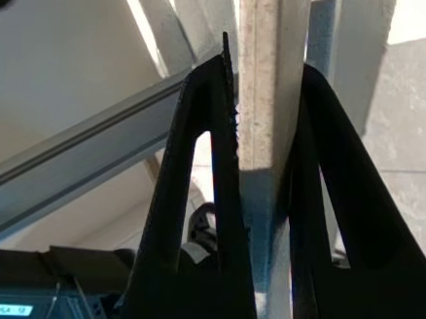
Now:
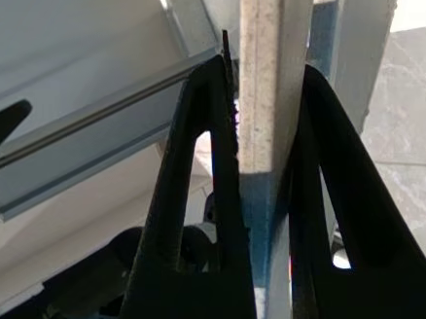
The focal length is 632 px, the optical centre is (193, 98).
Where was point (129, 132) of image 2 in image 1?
[117, 150]
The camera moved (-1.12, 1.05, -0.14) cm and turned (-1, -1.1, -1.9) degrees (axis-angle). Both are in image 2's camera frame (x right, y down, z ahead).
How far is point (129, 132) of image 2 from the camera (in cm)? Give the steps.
In image 1: (117, 150)
Lens distortion: small
Corrected for the turn = (117, 150) rotated by (1, 1.1, 1.9) degrees = (128, 136)
Disparity in y = 136 - 132 = 4 px, too small to triangulate
Depth by eye ≈ 77.0 cm
